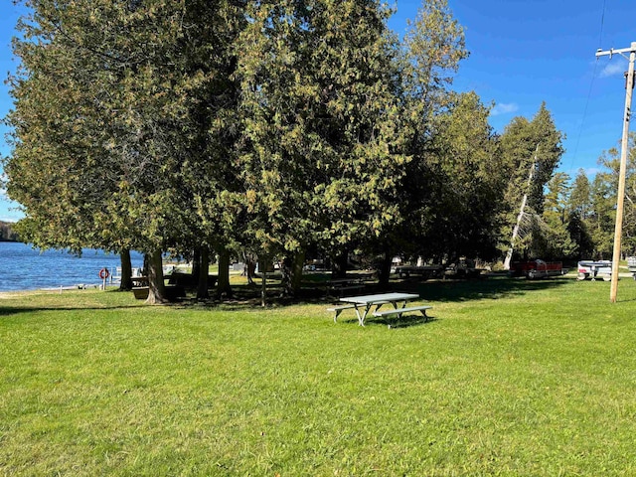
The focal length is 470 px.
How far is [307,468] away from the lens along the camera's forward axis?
3.46 m

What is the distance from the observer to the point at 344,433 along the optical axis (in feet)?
13.2

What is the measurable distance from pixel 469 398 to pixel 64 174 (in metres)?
12.4

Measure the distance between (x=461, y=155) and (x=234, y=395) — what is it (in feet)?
70.1

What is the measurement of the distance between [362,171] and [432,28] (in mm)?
8522

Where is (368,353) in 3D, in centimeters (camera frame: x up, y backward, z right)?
(-172, -706, 75)

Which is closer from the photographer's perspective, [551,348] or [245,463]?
[245,463]

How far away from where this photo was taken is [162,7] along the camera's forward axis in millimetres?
12805

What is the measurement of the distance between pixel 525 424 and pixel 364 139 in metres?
11.1

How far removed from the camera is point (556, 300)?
15.3m

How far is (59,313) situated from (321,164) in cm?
780

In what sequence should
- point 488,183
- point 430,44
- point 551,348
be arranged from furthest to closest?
point 488,183
point 430,44
point 551,348

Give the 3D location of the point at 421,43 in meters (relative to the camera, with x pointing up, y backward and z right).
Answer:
(7.58, -18.28, 4.03)

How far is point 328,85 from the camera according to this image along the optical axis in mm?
14000

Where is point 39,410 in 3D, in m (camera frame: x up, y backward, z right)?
(-1.69, -4.62, -2.73)

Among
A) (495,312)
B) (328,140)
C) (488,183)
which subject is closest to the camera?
(495,312)

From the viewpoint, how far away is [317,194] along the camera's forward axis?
13469 millimetres

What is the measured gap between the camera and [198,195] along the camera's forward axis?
13.1 meters

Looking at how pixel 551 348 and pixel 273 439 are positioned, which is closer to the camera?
pixel 273 439

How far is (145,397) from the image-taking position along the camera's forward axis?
5.02 m

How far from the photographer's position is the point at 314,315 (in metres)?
12.5

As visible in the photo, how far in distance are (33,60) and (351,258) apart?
32.5 metres

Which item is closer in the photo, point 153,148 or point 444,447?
point 444,447
